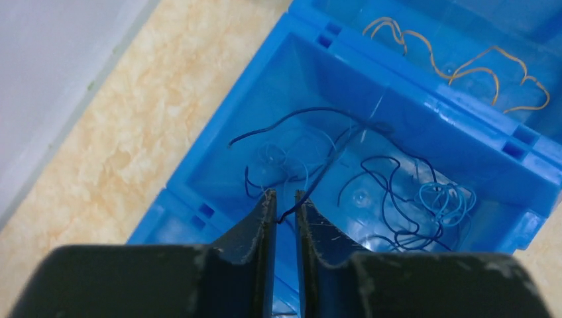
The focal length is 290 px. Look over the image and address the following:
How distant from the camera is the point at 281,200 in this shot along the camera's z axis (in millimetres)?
296

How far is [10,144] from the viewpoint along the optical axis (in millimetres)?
342

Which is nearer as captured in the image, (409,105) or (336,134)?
(409,105)

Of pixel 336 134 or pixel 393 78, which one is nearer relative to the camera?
pixel 393 78

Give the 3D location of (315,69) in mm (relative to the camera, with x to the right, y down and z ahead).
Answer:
(24, -74, 236)

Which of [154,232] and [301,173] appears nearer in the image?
[154,232]

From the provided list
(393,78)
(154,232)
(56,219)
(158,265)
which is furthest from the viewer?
(56,219)

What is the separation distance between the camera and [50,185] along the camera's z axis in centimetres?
35.4

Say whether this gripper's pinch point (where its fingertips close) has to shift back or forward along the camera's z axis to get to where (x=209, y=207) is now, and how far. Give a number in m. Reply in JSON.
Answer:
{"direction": "forward", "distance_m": 0.048}

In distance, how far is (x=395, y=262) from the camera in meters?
0.036

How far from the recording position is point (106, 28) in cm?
35.2

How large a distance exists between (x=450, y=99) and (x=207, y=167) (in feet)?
0.556

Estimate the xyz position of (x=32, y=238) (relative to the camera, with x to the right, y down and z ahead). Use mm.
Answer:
(-313, 98, 351)

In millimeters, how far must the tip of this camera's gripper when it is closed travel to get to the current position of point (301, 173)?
147

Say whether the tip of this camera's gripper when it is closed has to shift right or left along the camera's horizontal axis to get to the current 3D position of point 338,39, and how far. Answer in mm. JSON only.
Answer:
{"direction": "right", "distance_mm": 36}

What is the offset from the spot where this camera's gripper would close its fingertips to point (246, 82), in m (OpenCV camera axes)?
(-0.028, -0.073, 0.051)

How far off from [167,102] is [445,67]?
0.999 ft

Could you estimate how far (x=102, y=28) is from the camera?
1.144 feet

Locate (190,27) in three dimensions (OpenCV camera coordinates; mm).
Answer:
(-114, -158, 342)

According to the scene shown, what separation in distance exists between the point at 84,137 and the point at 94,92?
2.35 inches

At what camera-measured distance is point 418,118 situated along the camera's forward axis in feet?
0.643

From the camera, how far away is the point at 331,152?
0.292 metres

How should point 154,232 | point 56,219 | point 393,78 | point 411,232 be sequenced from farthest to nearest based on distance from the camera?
1. point 56,219
2. point 411,232
3. point 154,232
4. point 393,78

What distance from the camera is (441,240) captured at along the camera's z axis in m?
0.264

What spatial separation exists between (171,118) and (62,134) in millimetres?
159

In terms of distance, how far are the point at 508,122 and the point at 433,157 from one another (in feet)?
0.268

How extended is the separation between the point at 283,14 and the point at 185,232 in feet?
0.552
